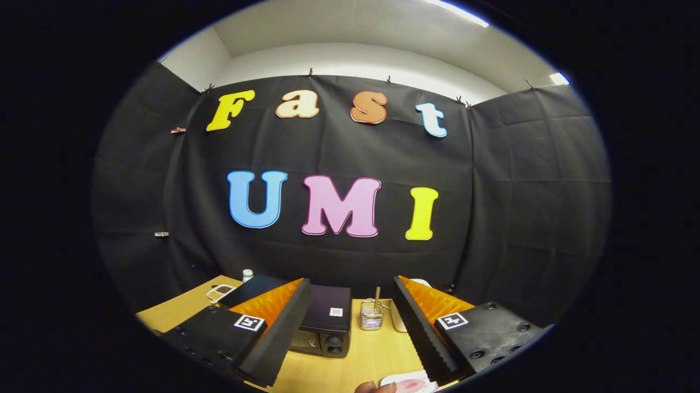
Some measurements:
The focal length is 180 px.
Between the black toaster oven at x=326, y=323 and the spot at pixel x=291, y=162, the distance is 76.3 centimetres.
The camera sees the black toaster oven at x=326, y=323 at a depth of 29.7 centimetres.
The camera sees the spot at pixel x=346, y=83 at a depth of 84.5 centimetres.
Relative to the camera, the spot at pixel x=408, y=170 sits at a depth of 86.7 centimetres.
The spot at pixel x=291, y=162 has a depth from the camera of 82.3 centimetres.
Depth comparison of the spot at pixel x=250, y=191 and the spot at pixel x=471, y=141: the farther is the spot at pixel x=471, y=141.
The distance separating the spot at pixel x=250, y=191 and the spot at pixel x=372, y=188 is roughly 60.1 centimetres.
